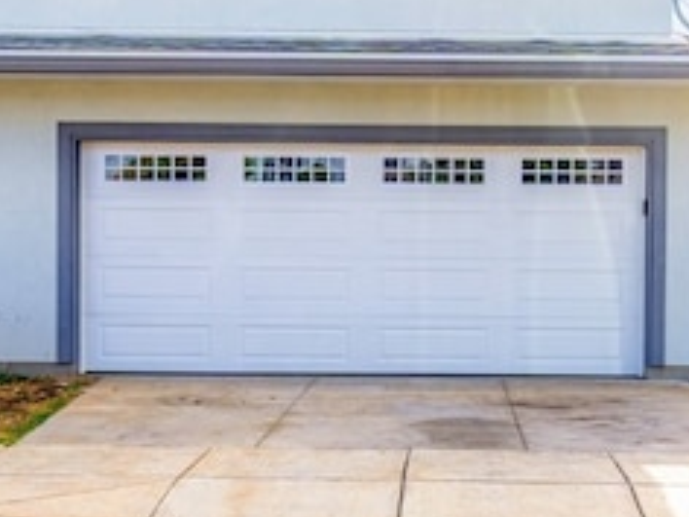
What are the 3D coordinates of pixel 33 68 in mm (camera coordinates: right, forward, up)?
(-2907, 11258, 1790)

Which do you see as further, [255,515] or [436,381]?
[436,381]

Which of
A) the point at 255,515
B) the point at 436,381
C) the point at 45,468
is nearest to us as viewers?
the point at 255,515

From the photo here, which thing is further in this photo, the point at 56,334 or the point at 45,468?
the point at 56,334

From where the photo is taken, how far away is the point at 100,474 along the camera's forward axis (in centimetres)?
753

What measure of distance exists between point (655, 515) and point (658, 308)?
5419mm

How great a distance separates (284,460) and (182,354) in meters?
4.44

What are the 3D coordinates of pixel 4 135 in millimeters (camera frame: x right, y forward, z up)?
(-3442, 12199, 1249)

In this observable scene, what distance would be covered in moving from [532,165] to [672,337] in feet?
7.51

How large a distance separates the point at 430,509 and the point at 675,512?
141cm

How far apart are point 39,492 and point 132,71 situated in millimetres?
5163

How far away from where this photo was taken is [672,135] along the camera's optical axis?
11541 millimetres

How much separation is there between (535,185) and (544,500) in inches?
221

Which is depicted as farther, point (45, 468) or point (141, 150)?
point (141, 150)

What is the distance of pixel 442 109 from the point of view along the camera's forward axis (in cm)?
1177

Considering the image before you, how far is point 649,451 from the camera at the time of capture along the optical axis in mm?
8066

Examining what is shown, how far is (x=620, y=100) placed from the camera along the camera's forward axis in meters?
11.5

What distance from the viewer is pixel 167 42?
476 inches

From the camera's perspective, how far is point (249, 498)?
6.90m

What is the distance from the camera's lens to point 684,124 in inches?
454

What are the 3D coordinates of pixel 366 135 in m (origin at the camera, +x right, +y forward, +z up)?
(0.24, 11.87, 1.25)

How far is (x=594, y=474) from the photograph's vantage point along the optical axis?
7363 millimetres

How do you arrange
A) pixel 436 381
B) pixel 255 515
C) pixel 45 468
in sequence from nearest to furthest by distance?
pixel 255 515 → pixel 45 468 → pixel 436 381
